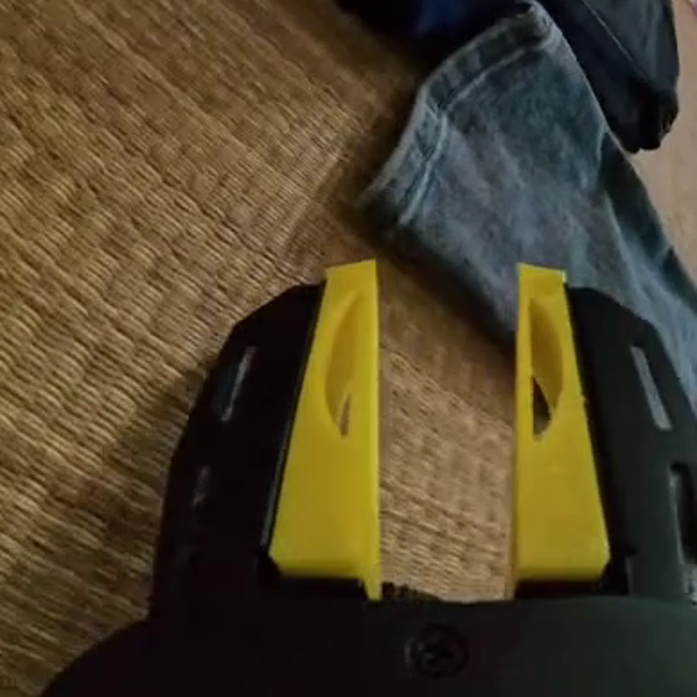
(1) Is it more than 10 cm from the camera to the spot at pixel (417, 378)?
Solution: Yep
